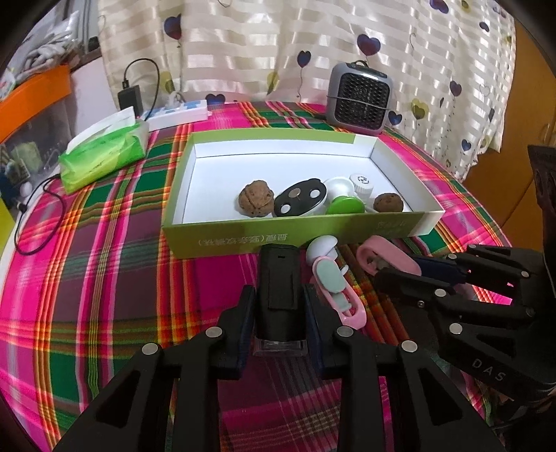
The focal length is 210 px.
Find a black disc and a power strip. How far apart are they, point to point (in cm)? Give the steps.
Black disc: pixel (301, 201), depth ≈ 16.7 cm
Power strip: pixel (177, 113), depth ≈ 30.6 cm
Offset in the image plane ≈ 27.6 cm
Depth offset = 30.6 - 16.7 = 13.9 cm
Straight-line distance = sqrt(offset in the image plane^2 + depth offset^2) = sqrt(27.6^2 + 13.9^2) = 30.9 cm
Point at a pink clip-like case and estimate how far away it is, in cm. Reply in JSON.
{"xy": [385, 257], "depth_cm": 12.8}
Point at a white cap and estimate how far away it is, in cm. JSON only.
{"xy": [361, 184], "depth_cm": 19.5}
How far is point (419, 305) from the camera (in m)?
0.10
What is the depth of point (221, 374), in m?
0.07
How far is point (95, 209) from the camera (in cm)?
16.8
